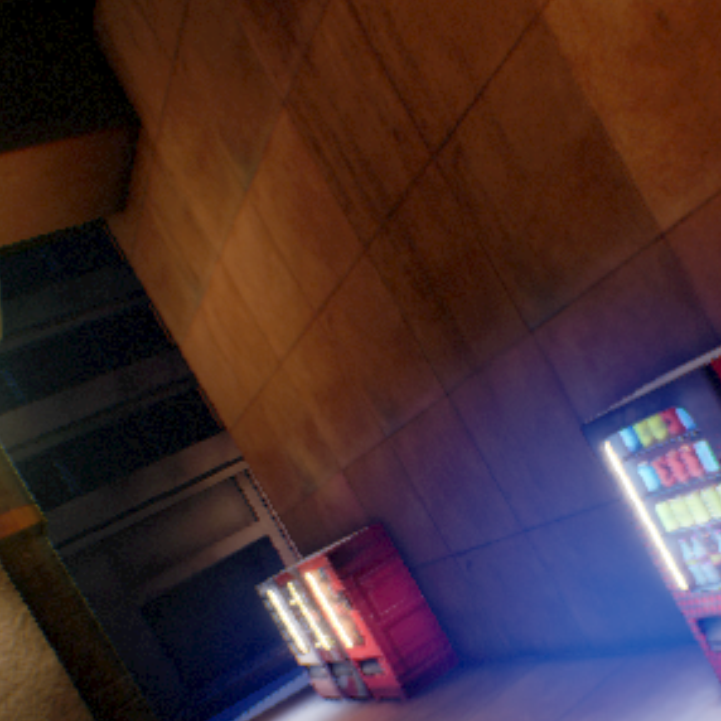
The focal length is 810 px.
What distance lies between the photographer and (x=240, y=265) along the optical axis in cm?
1026

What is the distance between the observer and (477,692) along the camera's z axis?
7.85 m

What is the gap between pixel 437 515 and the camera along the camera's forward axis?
860 cm

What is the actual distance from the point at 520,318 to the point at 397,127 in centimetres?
181

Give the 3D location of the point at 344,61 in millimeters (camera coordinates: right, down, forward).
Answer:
(-71, -2308, 7087)

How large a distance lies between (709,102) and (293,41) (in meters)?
4.13

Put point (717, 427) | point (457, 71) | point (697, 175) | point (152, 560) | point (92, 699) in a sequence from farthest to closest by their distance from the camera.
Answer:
point (152, 560) > point (92, 699) > point (457, 71) > point (697, 175) > point (717, 427)

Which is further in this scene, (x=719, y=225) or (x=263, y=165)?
(x=263, y=165)

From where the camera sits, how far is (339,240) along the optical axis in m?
8.18

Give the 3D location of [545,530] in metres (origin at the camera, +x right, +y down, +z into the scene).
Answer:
(1.70, 1.56, 7.05)

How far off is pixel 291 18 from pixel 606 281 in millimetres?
3720

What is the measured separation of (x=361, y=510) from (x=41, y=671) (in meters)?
5.80

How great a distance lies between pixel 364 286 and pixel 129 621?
61.3 feet

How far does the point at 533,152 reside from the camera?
18.6ft

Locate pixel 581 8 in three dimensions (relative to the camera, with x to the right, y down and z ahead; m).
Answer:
(1.31, -1.98, 4.99)

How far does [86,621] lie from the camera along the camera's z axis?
12909mm

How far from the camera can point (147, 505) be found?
80.7ft

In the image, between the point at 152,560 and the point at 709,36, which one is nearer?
the point at 709,36

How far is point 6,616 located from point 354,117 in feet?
30.3

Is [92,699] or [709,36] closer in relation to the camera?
[709,36]

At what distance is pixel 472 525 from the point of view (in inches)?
318

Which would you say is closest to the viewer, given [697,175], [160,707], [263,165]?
[697,175]

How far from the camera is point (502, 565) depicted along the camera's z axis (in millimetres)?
7876
